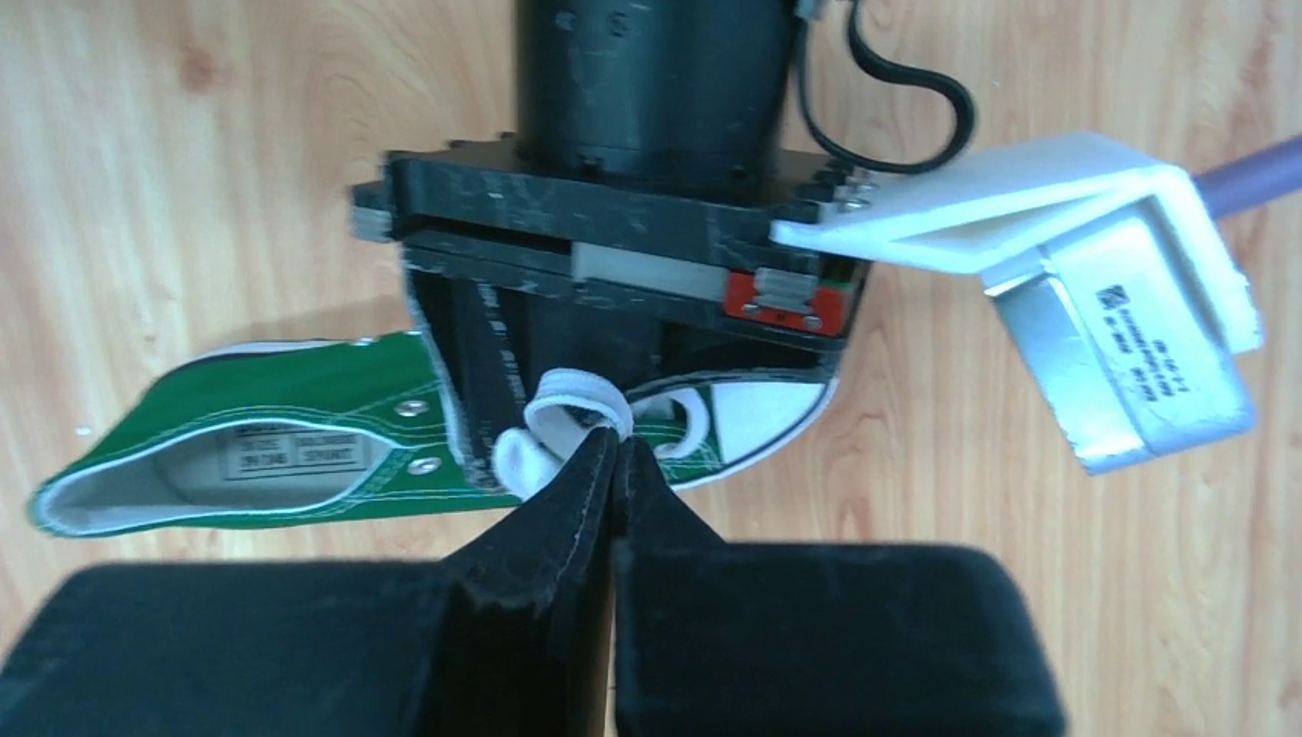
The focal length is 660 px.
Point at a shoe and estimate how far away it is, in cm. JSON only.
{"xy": [327, 452], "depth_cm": 22.4}
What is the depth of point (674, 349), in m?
0.139
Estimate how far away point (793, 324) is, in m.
0.111
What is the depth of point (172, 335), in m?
0.249
